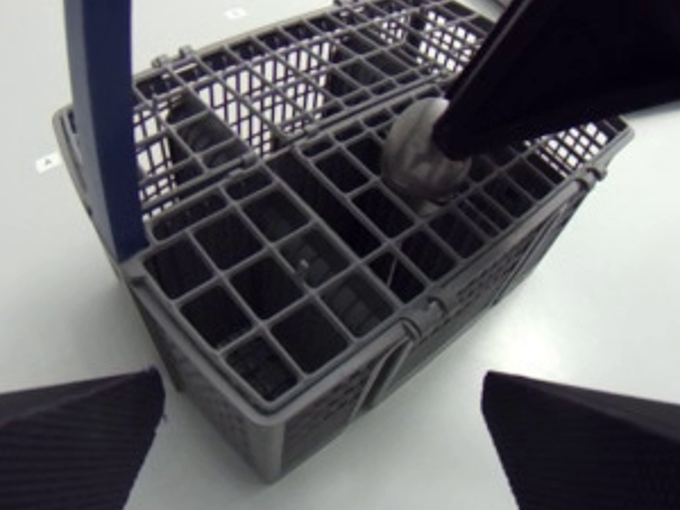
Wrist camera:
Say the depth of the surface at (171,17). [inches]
around 17.0 inches
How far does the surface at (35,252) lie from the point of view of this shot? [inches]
around 10.7 inches
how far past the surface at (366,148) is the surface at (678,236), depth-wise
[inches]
around 6.5 inches
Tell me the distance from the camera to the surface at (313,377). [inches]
around 5.0 inches
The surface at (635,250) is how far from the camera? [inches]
around 13.1 inches
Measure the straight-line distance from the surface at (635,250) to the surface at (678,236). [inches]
around 2.3 inches
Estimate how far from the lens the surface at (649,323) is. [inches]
around 11.7 inches
